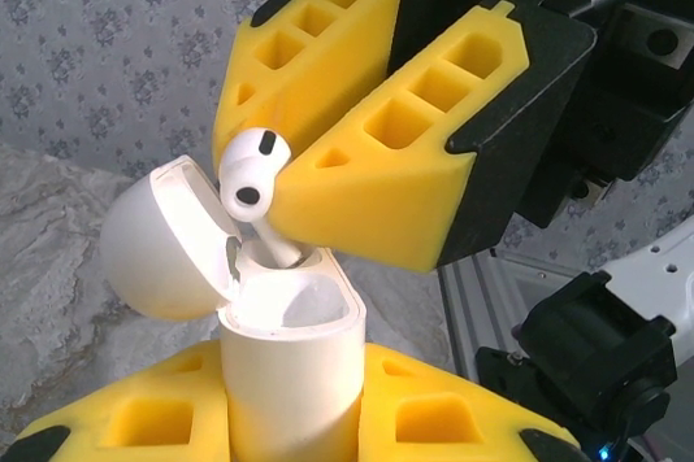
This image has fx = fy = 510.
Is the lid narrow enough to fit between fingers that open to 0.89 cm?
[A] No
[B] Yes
[A]
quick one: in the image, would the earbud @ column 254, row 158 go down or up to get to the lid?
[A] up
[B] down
[B]
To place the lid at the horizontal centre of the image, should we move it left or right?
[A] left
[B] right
[B]
